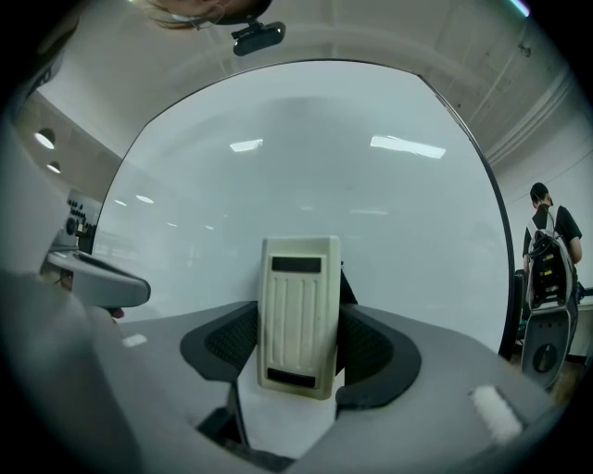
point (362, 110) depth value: 16.6 cm
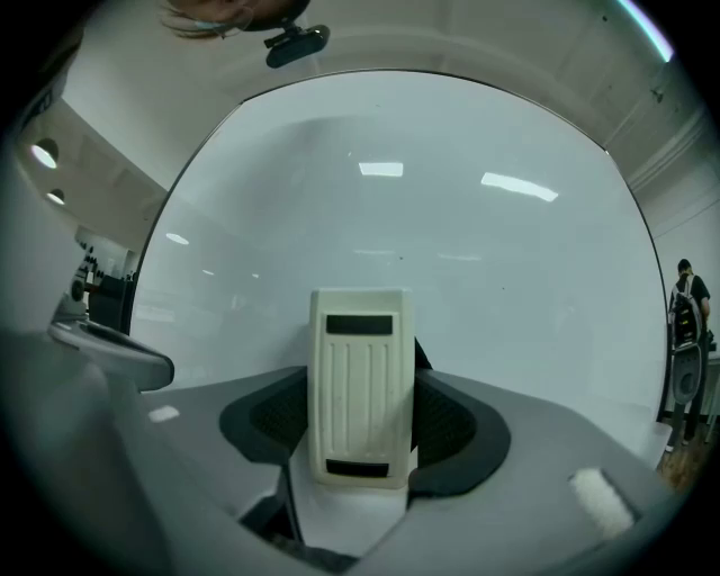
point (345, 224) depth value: 17.2 cm
